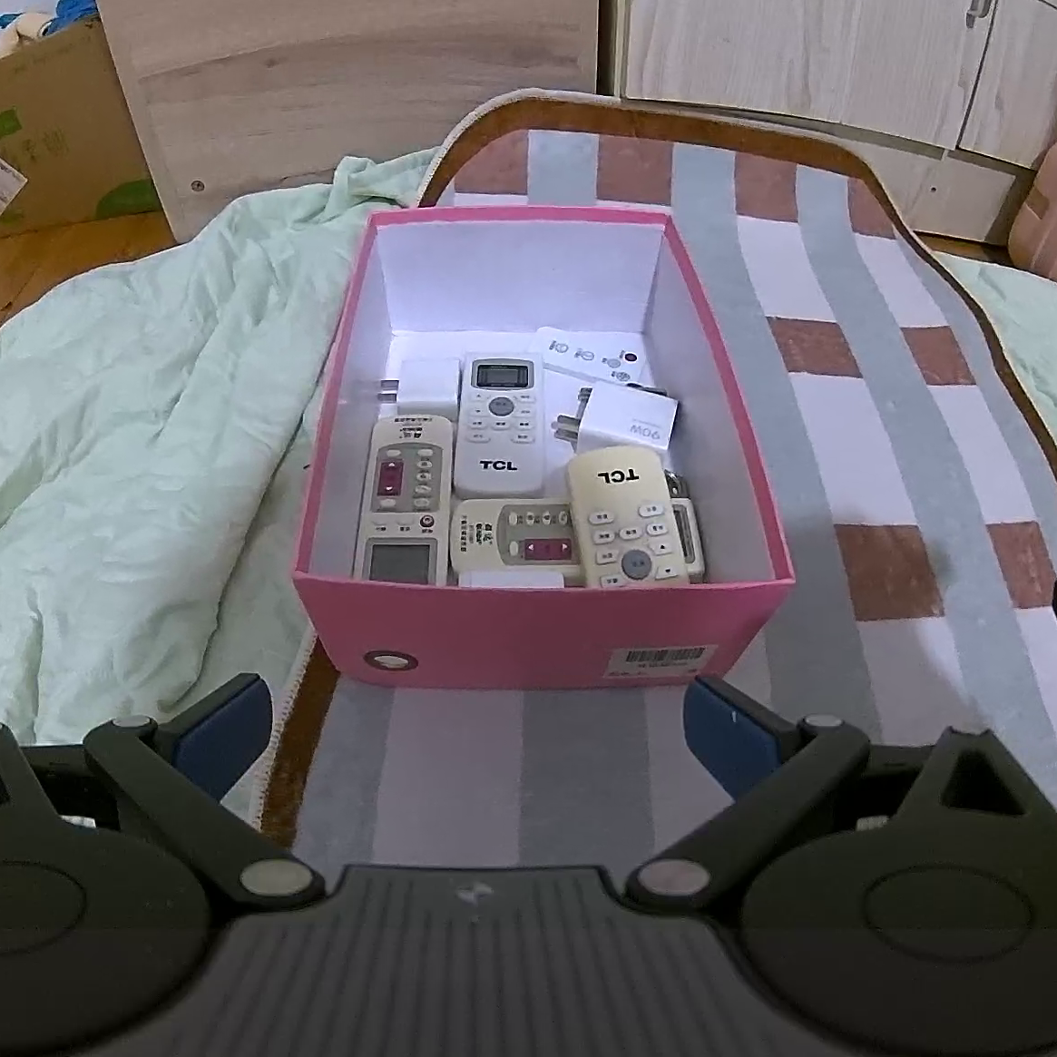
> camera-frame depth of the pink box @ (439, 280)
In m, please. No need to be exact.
0.46 m
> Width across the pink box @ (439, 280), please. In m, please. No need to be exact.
0.21 m
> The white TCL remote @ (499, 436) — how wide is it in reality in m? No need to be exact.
0.05 m
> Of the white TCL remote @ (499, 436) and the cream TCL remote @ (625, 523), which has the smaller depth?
the cream TCL remote
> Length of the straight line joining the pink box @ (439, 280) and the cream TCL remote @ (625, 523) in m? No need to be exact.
0.23 m
